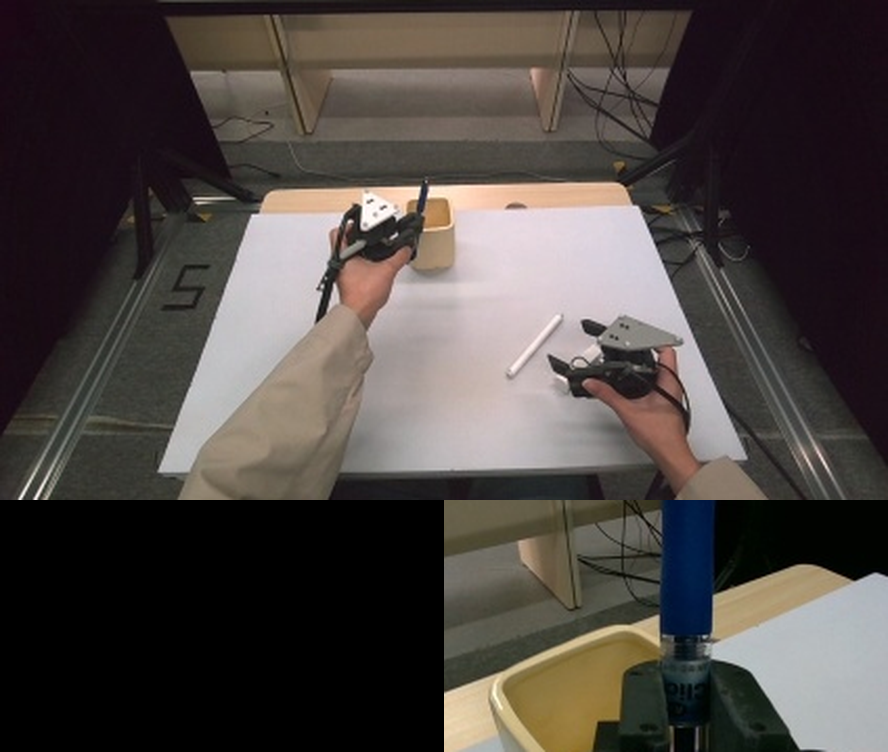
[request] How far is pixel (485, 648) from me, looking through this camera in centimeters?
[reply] 161.0 centimeters
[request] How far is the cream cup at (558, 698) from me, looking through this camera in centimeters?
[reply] 22.0 centimeters
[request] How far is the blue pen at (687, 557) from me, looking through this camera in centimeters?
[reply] 9.1 centimeters
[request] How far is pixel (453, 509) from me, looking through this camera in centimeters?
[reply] 141.4 centimeters
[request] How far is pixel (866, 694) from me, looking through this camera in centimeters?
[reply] 35.9 centimeters
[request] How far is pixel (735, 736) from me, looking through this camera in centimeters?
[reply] 7.8 centimeters
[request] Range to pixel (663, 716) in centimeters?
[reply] 8.0 centimeters
